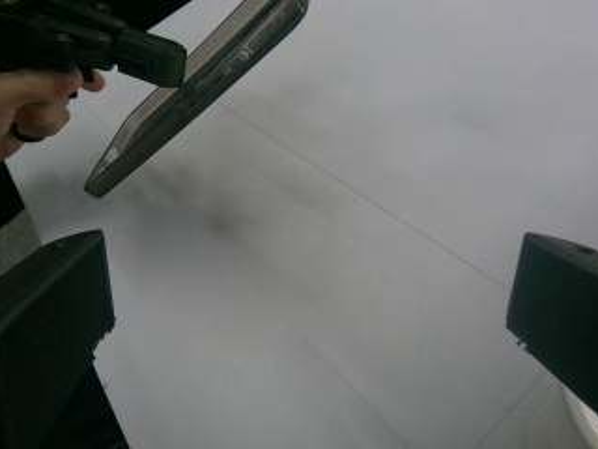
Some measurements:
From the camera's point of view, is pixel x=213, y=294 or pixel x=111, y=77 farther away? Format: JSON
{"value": "pixel x=111, y=77"}

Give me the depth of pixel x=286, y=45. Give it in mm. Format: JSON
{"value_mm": 407}

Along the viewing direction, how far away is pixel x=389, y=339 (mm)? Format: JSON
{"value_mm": 214}

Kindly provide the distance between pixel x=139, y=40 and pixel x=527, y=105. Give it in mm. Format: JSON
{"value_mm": 251}

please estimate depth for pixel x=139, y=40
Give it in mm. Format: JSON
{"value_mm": 229}

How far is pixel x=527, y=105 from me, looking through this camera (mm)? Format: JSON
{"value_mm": 280}

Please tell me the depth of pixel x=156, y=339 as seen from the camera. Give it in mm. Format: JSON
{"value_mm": 249}

